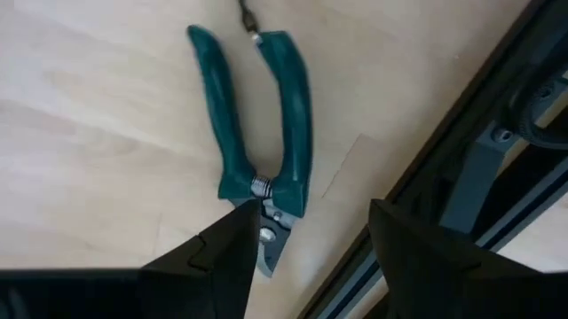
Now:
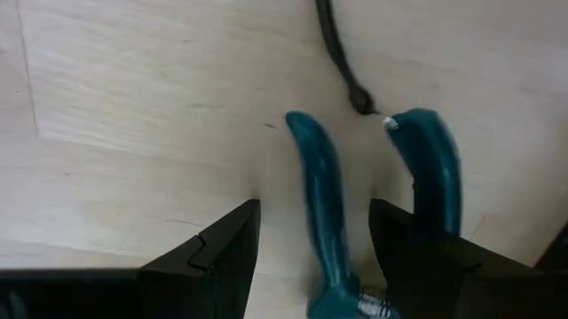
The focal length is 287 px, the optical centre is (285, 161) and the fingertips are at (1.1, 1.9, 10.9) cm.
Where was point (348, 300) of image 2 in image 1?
[243, 185]
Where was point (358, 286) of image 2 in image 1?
[254, 176]
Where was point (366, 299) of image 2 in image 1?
[256, 184]
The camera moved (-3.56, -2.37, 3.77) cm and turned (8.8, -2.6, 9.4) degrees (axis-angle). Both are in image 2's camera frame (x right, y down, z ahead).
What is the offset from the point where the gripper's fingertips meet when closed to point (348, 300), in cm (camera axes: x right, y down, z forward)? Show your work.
Same point in image 1: (243, 185)
Lens distortion: small
Without the rotation = (243, 185) rotated by (-8.8, 2.6, -9.4) degrees = (263, 236)
Disparity in x = 263 - 348 = -85 px
Pixels from centre = 263 - 285 = -22 px
Depth = (focal length * move right - pixels from centre * move ahead) / disparity = (287 * (-3.56) - (-22) * 3.77) / (-85) = (-1021.72 - (-82.94)) / (-85) = -938.78 / (-85) = 11.0 cm
Right of the camera = (x - centre x) * depth / focal length = (348 - 285) * 11.0 / 287 = 2.4 cm
Down from the camera = (y - centre y) * depth / focal length = (300 - 161) * 11.0 / 287 = 5.3 cm
From the fingertips = (right, down, depth) - fingertips = (2.4, 5.3, 11.0) - (1.1, 1.9, 10.9) = (1.3, 3.4, 0.1) cm
Between the fingers? no
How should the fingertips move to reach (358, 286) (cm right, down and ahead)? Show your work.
Same point in image 1: (254, 176)
Lens distortion: small
Without the rotation = (254, 176) rotated by (-8.8, 2.6, -9.4) degrees = (273, 225)
Disparity in x = 273 - 358 = -85 px
Pixels from centre = 273 - 285 = -12 px
Depth = (focal length * move right - pixels from centre * move ahead) / disparity = (287 * (-3.56) - (-12) * 3.77) / (-85) = (-1021.72 - (-45.24)) / (-85) = -976.48 / (-85) = 11.5 cm
Right of the camera = (x - centre x) * depth / focal length = (358 - 285) * 11.5 / 287 = 2.9 cm
Down from the camera = (y - centre y) * depth / focal length = (286 - 161) * 11.5 / 287 = 5.0 cm
From the fingertips = (right, down, depth) - fingertips = (2.9, 5.0, 11.5) - (1.1, 1.9, 10.9) = (1.8, 3.1, 0.6) cm
Between the fingers? no
